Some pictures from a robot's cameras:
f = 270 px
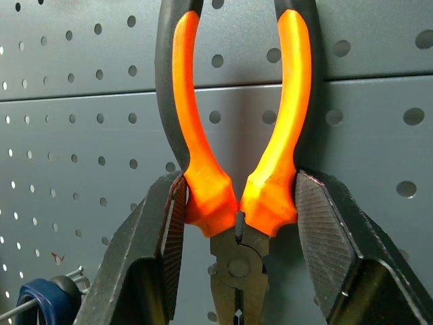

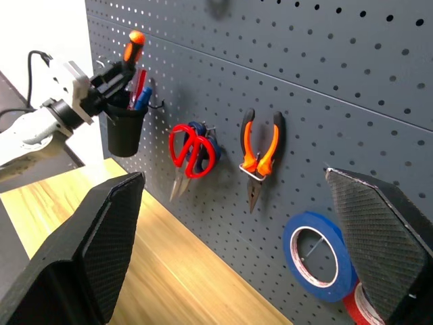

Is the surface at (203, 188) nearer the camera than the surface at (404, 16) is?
no
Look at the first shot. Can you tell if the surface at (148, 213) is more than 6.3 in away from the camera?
no
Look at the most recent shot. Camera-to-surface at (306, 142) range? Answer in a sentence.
The depth is 13.4 in.
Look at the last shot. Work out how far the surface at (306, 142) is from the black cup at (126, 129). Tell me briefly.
Best guess: 12.6 in.
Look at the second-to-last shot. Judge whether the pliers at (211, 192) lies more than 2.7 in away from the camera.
yes
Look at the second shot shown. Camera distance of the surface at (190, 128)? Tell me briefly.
Maybe 16.4 in.
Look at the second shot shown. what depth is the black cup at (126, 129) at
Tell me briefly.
19.5 in, roughly.
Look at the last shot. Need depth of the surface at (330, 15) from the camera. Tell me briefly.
Somewhere near 10.9 in.
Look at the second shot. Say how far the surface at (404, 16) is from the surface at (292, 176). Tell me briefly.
8.2 in
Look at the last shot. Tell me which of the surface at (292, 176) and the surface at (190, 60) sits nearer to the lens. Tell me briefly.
Should be the surface at (292, 176).
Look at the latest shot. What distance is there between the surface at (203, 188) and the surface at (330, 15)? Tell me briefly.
Approximately 14.0 in.
